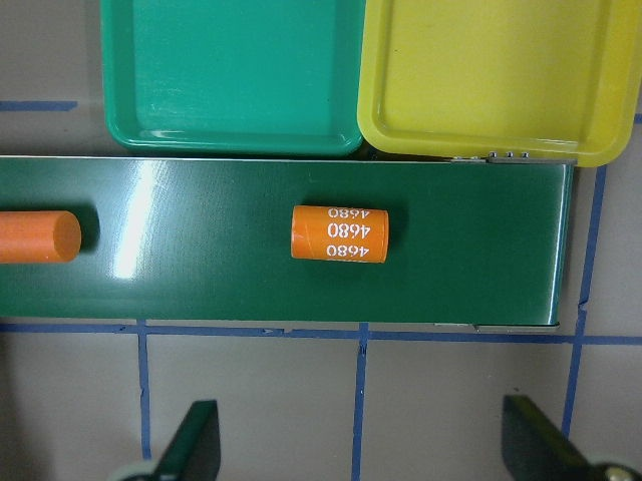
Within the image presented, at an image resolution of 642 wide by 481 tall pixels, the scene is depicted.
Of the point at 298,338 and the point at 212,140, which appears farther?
the point at 298,338

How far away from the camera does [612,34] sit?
1.464 feet

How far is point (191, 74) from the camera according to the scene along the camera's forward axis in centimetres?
46.2

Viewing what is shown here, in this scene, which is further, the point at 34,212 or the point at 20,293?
the point at 20,293

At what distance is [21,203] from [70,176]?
0.179 feet

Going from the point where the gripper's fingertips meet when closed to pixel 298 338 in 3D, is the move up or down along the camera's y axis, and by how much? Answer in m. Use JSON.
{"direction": "down", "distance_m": 0.050}

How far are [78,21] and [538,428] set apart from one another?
51.9 cm

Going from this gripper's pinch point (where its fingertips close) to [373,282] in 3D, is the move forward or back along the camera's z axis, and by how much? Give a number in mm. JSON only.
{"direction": "forward", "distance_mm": 271}

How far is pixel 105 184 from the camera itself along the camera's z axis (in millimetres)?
419

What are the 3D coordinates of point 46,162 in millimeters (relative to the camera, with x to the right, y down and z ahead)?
(-248, -70, 417)

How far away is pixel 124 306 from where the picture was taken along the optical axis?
0.438 m

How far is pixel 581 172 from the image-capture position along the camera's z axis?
48.0 centimetres

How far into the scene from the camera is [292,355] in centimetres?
51.8

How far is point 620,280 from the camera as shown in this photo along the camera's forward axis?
0.502 metres

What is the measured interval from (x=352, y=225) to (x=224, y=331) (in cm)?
21.4

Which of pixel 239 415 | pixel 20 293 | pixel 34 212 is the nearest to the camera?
pixel 34 212

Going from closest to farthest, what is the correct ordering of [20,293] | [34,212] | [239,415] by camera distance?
[34,212] < [20,293] < [239,415]

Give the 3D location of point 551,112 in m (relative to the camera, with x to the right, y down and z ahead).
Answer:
(0.229, -0.129, 0.468)

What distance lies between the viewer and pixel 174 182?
41.8 cm

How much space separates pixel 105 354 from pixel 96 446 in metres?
0.118

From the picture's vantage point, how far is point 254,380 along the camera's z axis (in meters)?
0.524

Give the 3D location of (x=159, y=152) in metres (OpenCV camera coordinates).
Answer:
(-0.163, -0.088, 0.467)

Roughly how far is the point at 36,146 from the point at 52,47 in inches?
3.96

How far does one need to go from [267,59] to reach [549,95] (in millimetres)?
282

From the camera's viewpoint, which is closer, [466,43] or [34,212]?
[34,212]

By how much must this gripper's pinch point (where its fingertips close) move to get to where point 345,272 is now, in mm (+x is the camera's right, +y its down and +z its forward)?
(9, -29, 270)

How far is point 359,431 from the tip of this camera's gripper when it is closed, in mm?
410
